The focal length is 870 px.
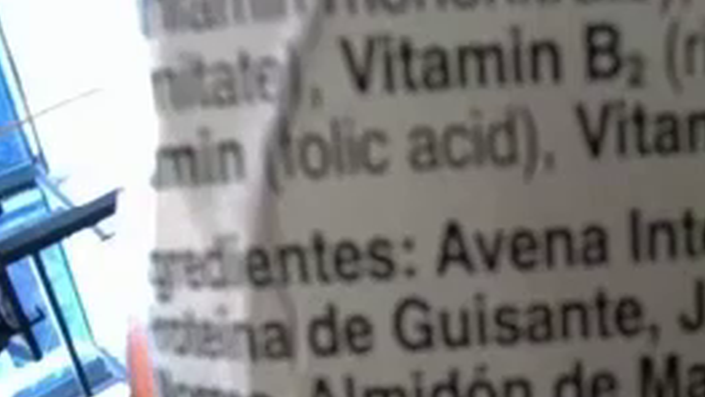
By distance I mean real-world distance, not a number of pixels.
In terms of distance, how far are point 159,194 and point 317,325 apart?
0.035ft

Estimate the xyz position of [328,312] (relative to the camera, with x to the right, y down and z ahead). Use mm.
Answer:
(-1, 5, 40)

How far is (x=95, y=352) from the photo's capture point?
4.950m

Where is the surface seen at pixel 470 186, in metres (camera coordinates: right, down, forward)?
(0.005, -0.001, 0.038)

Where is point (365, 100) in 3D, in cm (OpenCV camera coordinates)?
(0.1, -0.4, 4.0)

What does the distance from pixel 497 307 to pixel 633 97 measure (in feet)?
0.036

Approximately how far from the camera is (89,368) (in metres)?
4.998

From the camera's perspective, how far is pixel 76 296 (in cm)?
465.2

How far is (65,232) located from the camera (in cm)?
314.0

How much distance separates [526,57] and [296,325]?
1.6 cm

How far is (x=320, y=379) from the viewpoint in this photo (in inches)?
1.57

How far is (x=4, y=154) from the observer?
12.975ft

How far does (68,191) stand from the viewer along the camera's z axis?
4.117 meters

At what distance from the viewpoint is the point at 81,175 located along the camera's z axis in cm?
411.3

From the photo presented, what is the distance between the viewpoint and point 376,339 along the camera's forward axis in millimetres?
39

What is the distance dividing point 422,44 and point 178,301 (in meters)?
0.017
